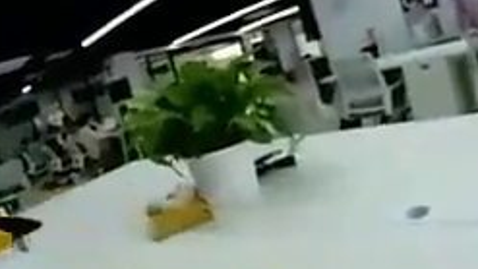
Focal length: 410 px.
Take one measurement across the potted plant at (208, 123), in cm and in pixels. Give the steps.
Actual span ≈ 27.5 cm
Endpoints: (181, 165), (251, 60)
Span in the image = √((251 - 181)² + (165 - 60)²) = 126 px
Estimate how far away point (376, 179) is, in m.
0.750
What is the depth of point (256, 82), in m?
0.849
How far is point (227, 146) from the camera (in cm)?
85.7
